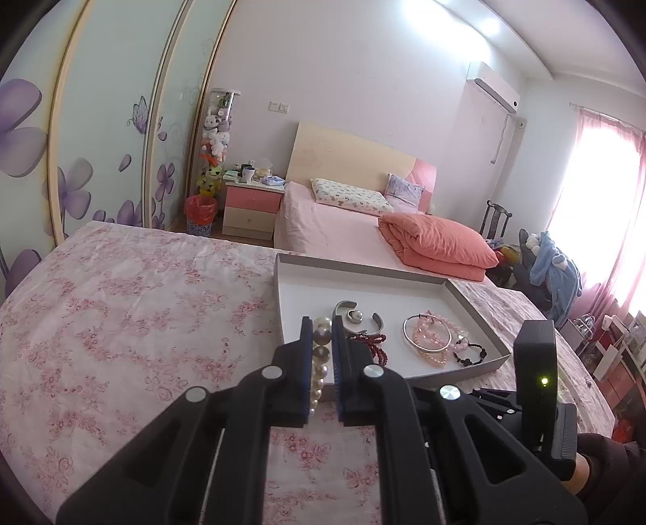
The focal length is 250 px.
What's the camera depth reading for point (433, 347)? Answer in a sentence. That's 0.30 m.
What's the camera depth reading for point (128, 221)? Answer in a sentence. That's 1.03 m.
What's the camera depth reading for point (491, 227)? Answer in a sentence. That's 2.31 m.
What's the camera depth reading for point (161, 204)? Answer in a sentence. That's 1.43 m.
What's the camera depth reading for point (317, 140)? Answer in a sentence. That's 1.95 m.
